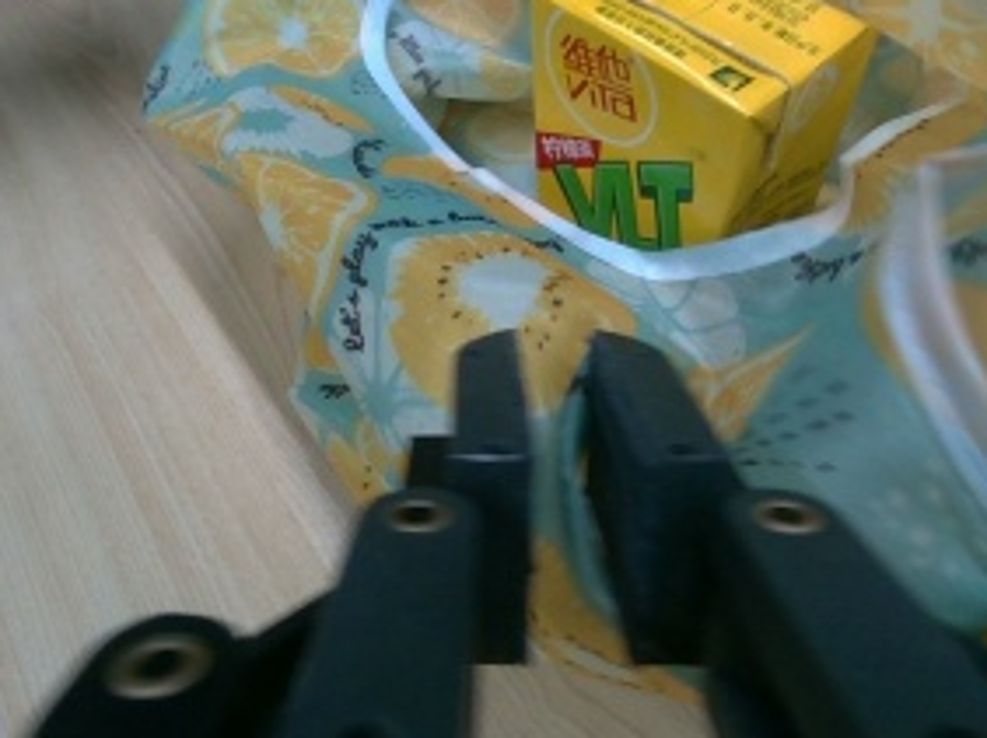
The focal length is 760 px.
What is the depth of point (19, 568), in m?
0.219
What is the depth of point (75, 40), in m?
0.385
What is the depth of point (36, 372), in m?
0.261
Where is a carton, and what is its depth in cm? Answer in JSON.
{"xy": [698, 61], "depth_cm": 15.2}
